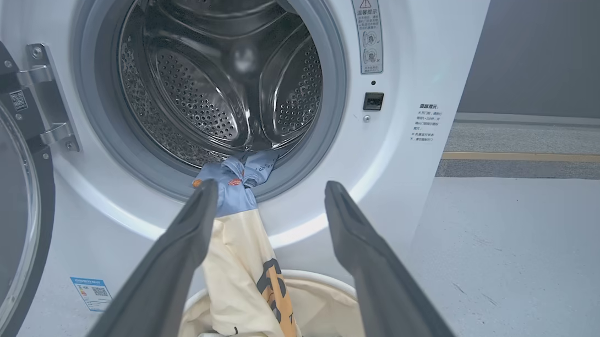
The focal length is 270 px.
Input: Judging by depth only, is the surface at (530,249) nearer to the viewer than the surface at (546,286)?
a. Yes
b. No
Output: b
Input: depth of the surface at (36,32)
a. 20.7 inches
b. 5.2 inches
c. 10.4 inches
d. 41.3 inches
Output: c
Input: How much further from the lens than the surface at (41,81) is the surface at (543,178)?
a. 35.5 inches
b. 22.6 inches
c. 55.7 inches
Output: a
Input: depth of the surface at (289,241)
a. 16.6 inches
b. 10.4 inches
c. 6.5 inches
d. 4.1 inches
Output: a
